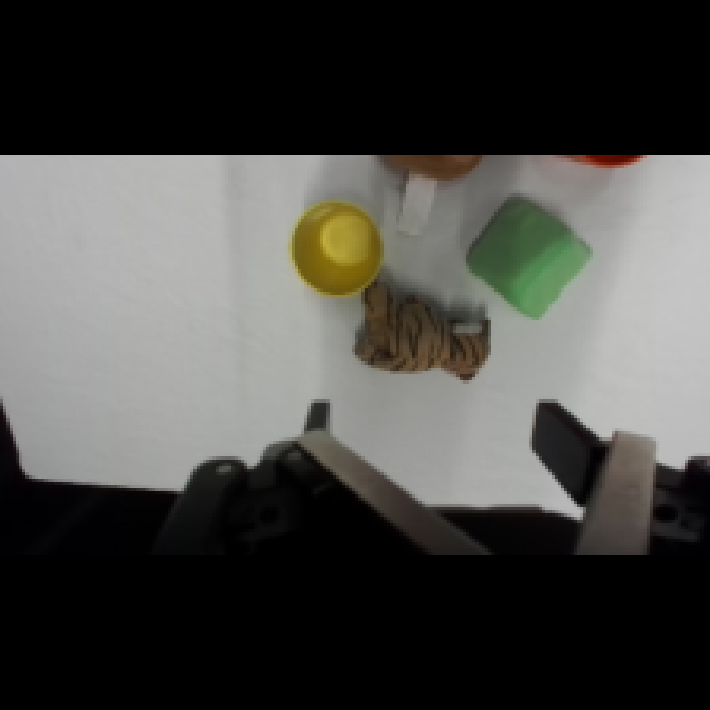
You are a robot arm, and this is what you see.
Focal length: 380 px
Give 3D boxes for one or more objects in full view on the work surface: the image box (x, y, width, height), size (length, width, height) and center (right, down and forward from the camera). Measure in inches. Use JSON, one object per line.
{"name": "green block", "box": [466, 197, 127, 123], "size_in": [3.8, 3.1, 1.9], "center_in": [6.3, -3.5, 14.2]}
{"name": "brown plush toy", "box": [355, 282, 136, 98], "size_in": [5.0, 2.8, 3.0], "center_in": [2.7, -0.9, 14.9]}
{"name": "yellow cup", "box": [292, 200, 92, 98], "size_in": [3.2, 3.0, 2.5], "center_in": [-0.6, -4.0, 14.3]}

